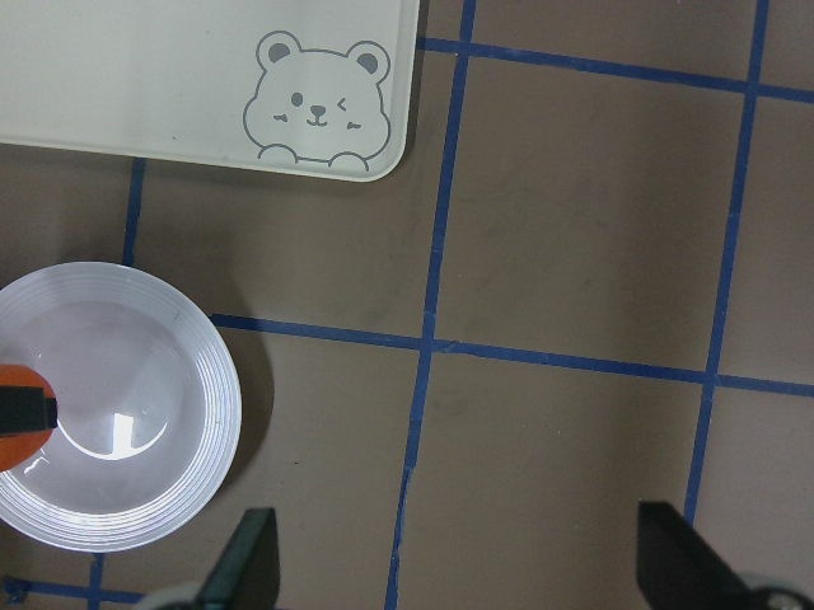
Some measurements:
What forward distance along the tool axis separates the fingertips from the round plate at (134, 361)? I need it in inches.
12.3 inches
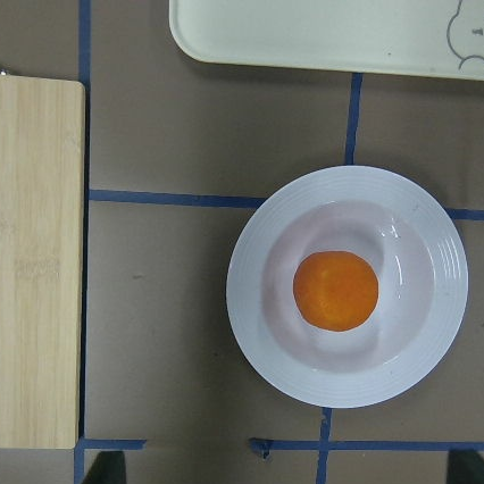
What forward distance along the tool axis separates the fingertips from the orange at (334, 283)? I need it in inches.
11.0 inches
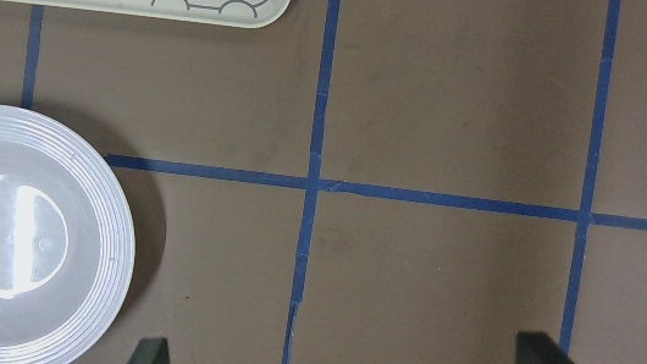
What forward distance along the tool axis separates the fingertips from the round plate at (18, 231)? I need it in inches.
12.2 inches
